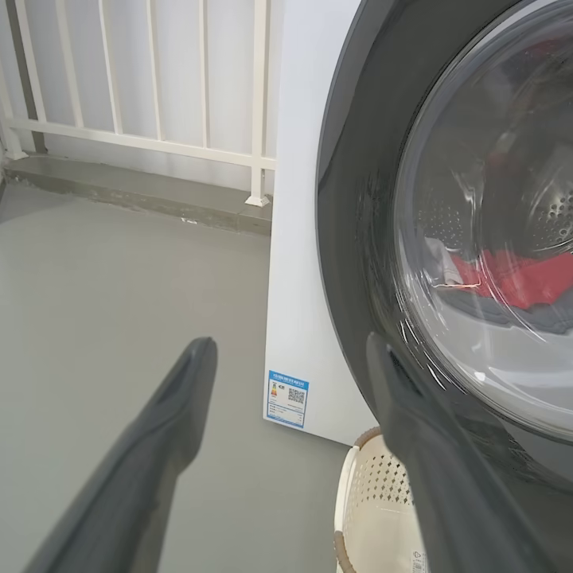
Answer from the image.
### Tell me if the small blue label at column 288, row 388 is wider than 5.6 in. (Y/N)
N

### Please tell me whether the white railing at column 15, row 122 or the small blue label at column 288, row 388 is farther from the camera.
The white railing, it's more distant.

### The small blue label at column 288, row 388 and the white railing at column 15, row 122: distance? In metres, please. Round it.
The distance is about 1.36 m.

